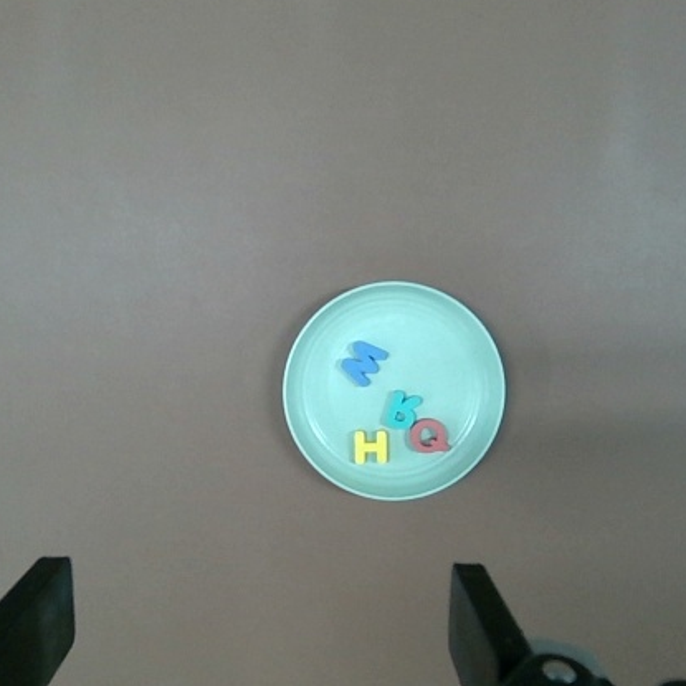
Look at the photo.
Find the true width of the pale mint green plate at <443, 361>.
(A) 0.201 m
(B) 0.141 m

A

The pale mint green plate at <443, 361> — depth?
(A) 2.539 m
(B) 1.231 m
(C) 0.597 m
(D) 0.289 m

C

